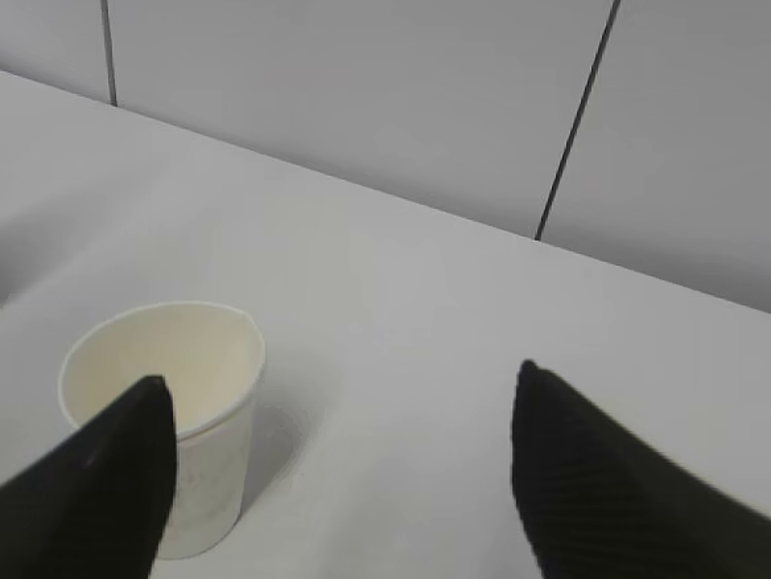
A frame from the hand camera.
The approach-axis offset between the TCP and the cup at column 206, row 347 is 143 millimetres.
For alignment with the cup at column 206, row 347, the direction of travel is left.
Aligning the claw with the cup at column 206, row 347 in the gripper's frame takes 57 millimetres left and 70 millimetres down.
